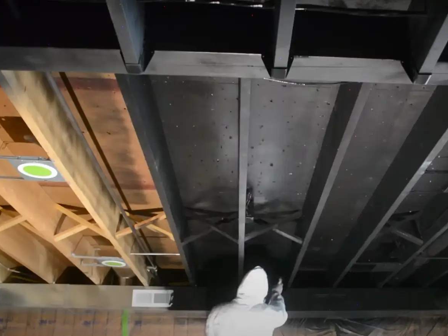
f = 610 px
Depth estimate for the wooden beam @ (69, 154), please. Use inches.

127.0

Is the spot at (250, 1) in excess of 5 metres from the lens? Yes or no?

No

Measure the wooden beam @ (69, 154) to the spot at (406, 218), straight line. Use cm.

235.6

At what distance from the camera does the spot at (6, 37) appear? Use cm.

247.8

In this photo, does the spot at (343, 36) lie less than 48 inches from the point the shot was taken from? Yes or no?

No

